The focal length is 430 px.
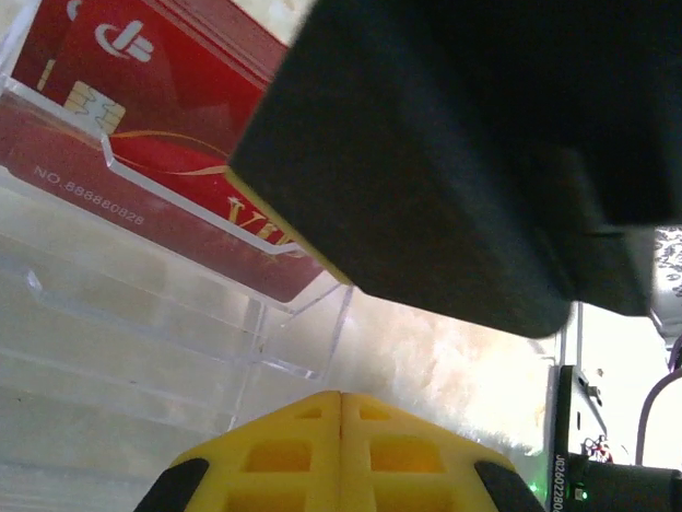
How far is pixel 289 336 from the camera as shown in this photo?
18.4cm

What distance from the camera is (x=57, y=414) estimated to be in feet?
0.41

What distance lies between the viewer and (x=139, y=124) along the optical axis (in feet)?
0.32

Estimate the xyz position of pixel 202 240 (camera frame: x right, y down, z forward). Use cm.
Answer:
(-3.9, -0.4, 12.1)

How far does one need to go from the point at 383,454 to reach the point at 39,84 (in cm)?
10.1

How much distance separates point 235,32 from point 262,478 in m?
0.09

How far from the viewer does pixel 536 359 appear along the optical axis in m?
0.33

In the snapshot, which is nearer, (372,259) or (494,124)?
(494,124)

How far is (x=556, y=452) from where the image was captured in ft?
1.03

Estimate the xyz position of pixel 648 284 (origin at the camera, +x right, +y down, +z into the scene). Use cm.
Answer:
(4.2, 0.4, 5.9)

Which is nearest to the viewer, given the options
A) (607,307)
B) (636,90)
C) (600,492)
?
(636,90)

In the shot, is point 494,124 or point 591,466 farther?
point 591,466

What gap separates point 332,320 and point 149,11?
0.15 metres

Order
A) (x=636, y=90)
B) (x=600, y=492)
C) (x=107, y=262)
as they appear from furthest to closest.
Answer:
(x=600, y=492), (x=107, y=262), (x=636, y=90)

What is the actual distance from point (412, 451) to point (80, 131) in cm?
9.8

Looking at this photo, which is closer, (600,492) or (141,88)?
(141,88)

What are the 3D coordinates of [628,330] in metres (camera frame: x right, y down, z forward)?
(0.333, 0.087, 0.495)

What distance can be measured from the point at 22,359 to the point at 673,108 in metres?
0.15

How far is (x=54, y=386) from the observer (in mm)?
124

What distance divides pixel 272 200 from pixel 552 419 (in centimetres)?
33.6

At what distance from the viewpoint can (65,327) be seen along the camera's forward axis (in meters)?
0.13

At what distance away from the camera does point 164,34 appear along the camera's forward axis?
0.285 feet

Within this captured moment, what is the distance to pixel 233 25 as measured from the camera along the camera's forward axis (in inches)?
3.68
